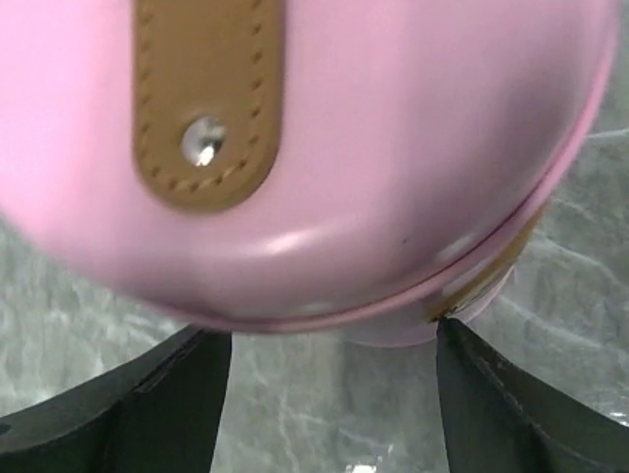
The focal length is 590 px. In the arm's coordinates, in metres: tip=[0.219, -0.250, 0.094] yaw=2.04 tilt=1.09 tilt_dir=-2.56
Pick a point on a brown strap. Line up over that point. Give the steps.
Brown strap: at (205, 62)
Going straight down, the gripper lands at: (332, 329)
Gap right in the picture ≈ 0.006 m (measured in the arm's xy plane; from this camera angle, the point appears left of the landing spot)
Gap up in the picture ≈ 0.025 m
Picture right, in the arm's axes = (cos(yaw), sin(yaw)) = (cos(2.04), sin(2.04)) = (-0.452, 0.892)
Picture up, in the arm's axes = (-sin(yaw), cos(yaw)) = (-0.892, -0.452)
Move = gap right × picture right + gap up × picture up = 0.006 × (-0.452, 0.892) + 0.025 × (-0.892, -0.452) = (-0.025, -0.006) m
Goal = tip + move = (0.219, -0.250) + (-0.025, -0.006) = (0.194, -0.256) m
Distance to move = √((-0.025)² + (-0.006)²) = 0.026 m
Lined up before moving (within 0.02 m)? 0.026 ≥ 0.02, so no
